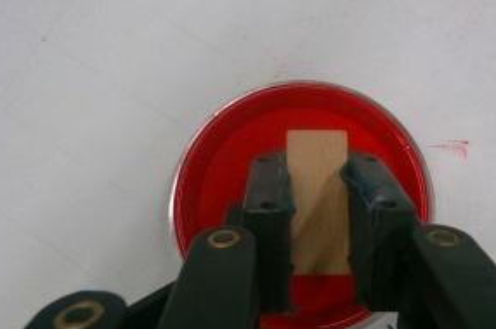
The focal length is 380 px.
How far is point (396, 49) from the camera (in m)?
0.13
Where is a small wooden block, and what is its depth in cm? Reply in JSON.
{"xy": [318, 186], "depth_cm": 9.9}
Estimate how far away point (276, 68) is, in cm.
13.3
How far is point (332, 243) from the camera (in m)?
0.10
